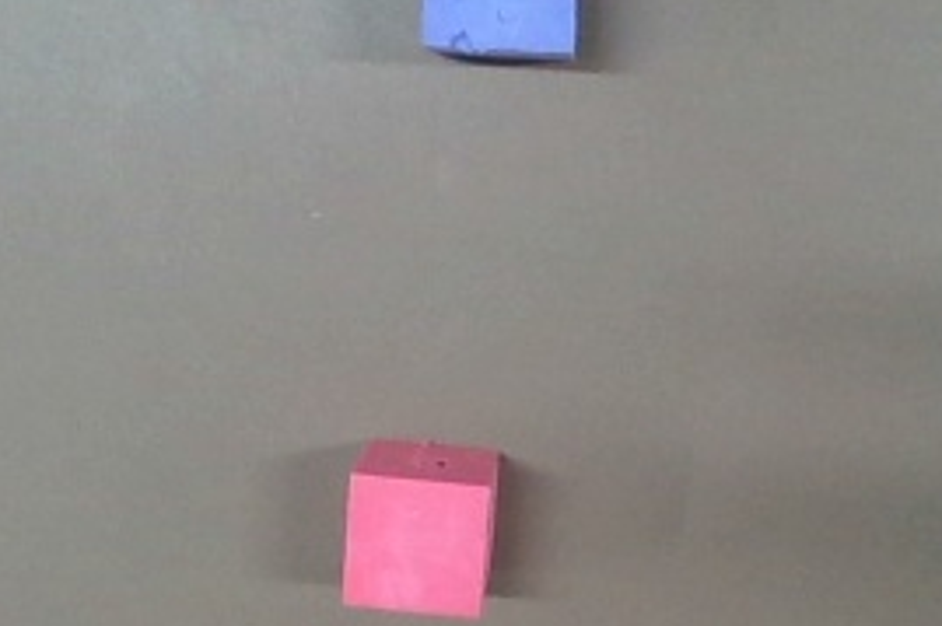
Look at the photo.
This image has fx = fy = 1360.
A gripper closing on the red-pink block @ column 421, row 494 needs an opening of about 6.1 centimetres.
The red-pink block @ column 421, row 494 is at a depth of 57.1 centimetres.
